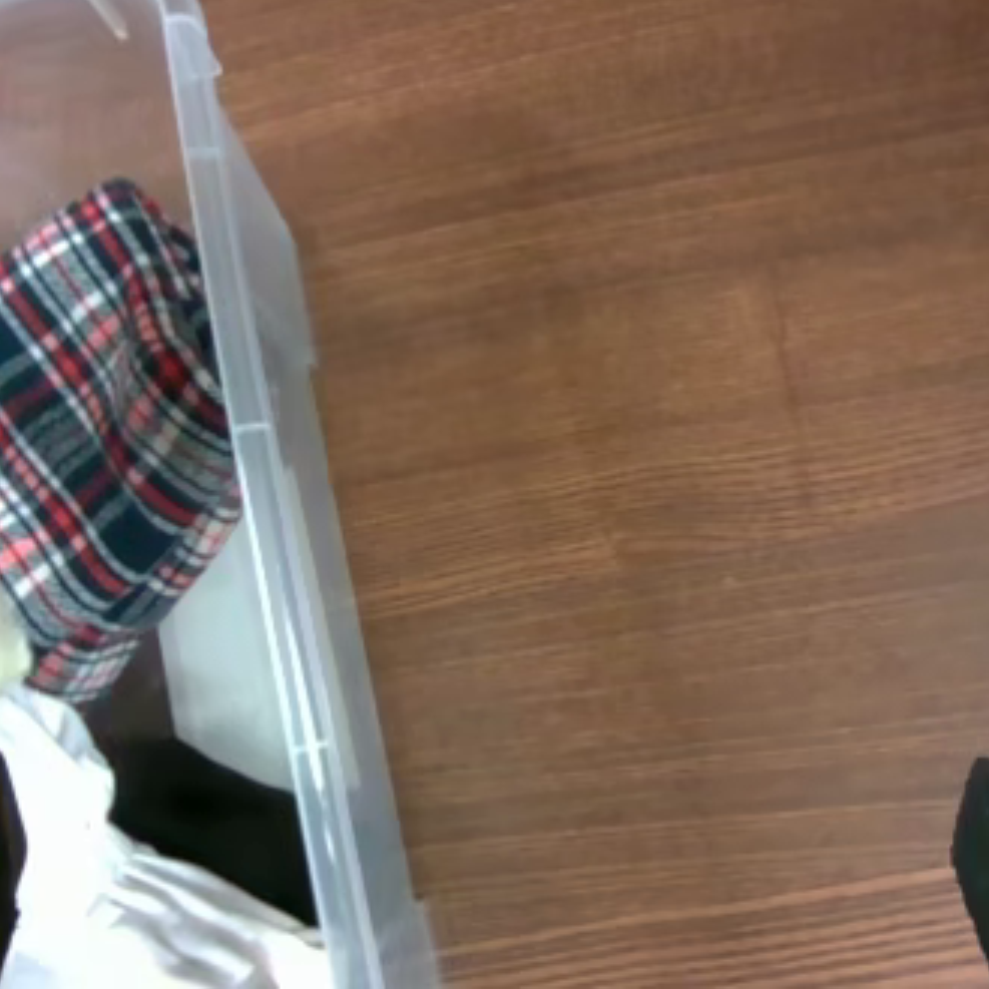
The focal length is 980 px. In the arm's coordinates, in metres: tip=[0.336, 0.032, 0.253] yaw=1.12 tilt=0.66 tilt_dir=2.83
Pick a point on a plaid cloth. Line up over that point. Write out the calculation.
Plaid cloth: pixel (70, 419)
Where the gripper would land: (589, 707)
Error right in the picture ≈ -0.169 m
Error up in the picture ≈ 0.093 m
Picture right, in the arm's axes = (cos(yaw), sin(yaw)) = (cos(1.12), sin(1.12)) = (0.436, 0.900)
Picture up, in the arm's axes = (-sin(yaw), cos(yaw)) = (-0.900, 0.436)
Move = error right × picture right + error up × picture up = -0.169 × (0.436, 0.900) + 0.093 × (-0.900, 0.436) = (-0.157, -0.112) m
Goal = tip + move = (0.336, 0.032) + (-0.157, -0.112) = (0.179, -0.080) m
Length of the move = √((-0.157)² + (-0.112)²) = 0.193 m
Lined up already (within 0.02 m)? 0.193 ≥ 0.02, so no
